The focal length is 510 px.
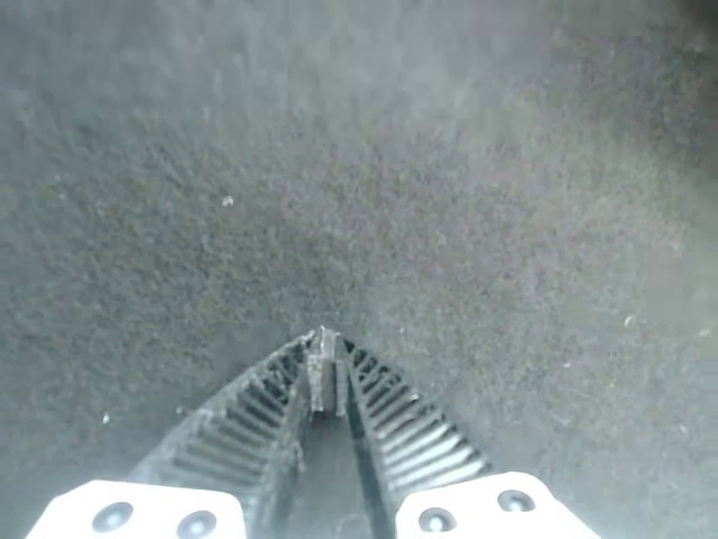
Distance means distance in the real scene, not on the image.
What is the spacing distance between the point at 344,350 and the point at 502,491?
0.153 ft

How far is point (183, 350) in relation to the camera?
0.382 ft

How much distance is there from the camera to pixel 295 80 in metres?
0.119

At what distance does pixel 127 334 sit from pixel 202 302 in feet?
0.058

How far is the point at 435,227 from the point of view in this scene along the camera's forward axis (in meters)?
0.122

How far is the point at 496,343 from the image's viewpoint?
12.4 centimetres

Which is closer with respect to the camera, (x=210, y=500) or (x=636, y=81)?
(x=210, y=500)

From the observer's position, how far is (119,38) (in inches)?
4.51

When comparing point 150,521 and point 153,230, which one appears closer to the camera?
point 150,521

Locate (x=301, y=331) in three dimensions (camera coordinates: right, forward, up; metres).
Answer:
(-0.012, 0.119, -0.016)

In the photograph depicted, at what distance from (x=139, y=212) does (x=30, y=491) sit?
6.6 centimetres

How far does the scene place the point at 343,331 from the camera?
0.120 m

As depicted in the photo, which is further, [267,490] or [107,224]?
[107,224]

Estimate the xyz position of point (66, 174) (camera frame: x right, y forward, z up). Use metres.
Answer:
(-0.064, 0.113, 0.019)

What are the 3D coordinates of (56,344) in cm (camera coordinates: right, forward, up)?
(-6.6, 11.3, -1.8)

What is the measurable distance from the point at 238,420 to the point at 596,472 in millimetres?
90

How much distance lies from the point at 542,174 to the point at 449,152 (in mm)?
24

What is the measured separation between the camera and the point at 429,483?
0.267 ft

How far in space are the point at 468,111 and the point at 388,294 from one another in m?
0.048

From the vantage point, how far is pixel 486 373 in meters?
0.124

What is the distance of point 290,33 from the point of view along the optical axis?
11.9 cm
